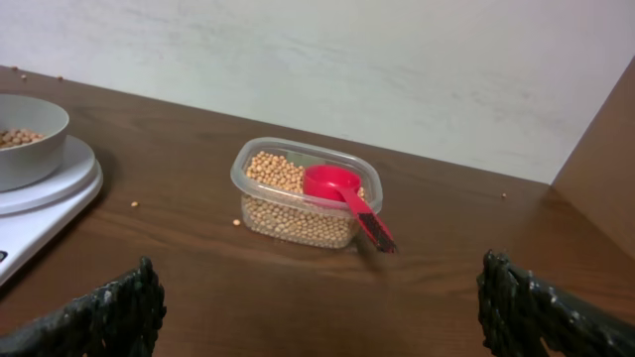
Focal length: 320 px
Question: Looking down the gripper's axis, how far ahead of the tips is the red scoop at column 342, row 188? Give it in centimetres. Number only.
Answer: 22

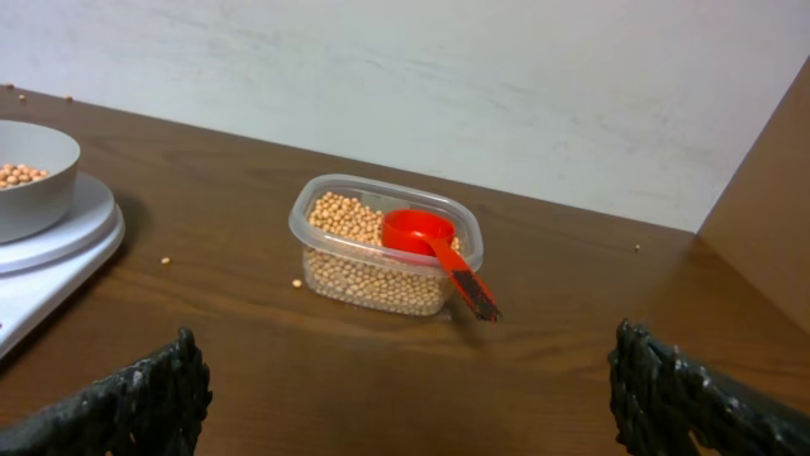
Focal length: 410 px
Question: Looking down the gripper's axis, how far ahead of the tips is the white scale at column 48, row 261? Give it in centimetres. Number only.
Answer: 17

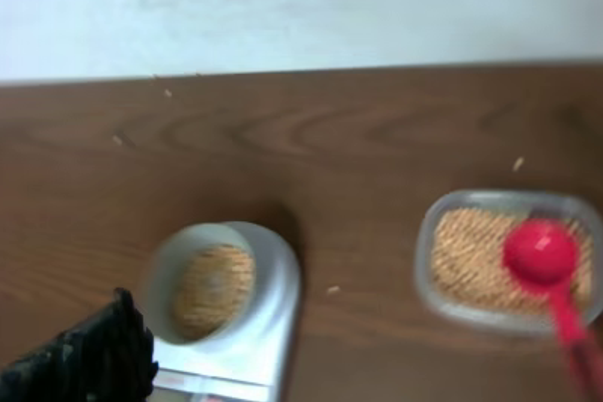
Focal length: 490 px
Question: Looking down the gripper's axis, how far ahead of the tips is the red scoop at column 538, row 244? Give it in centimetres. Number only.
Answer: 30

